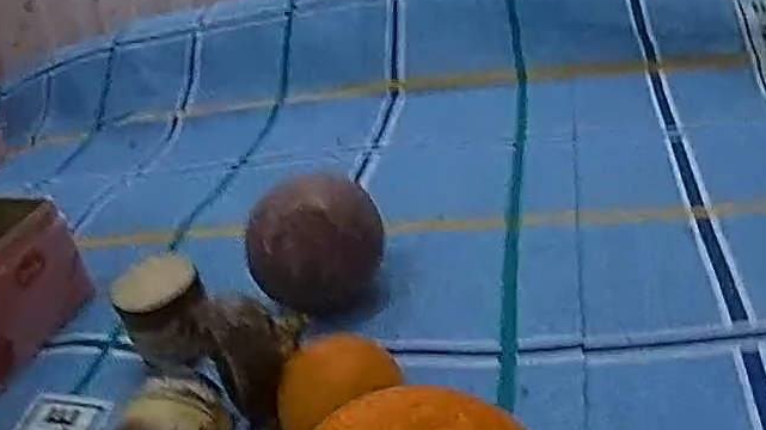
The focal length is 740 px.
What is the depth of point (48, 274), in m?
0.285
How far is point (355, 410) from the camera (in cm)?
12.1
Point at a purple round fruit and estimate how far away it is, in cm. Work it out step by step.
Pixel: (312, 238)
Opposite edges: (315, 173), (315, 313)
Apparent span = 313 − 173 = 140 px
Physical span ≈ 4.9 cm
Depth = focal length × physical span ÷ apparent span = 740 × 4.9 ÷ 140 = 25.9 cm
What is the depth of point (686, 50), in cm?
39.4
